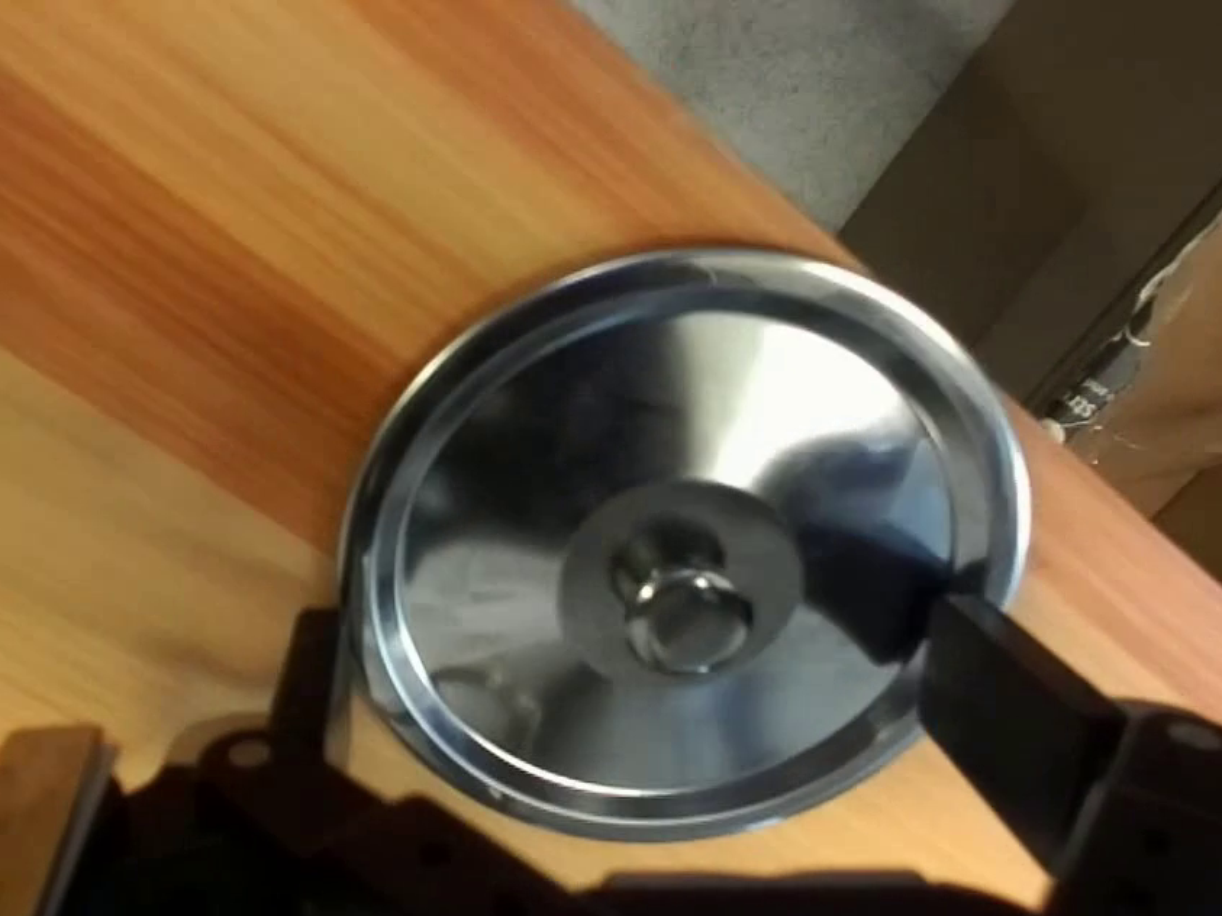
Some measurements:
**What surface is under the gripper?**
It is a wooden surface with light and reddish-brown stripes of grain.

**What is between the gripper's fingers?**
A round silver metal lid

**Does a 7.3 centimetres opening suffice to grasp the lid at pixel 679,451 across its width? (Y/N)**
N

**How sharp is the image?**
The image is somewhat soft and blurry, especially toward the edges.

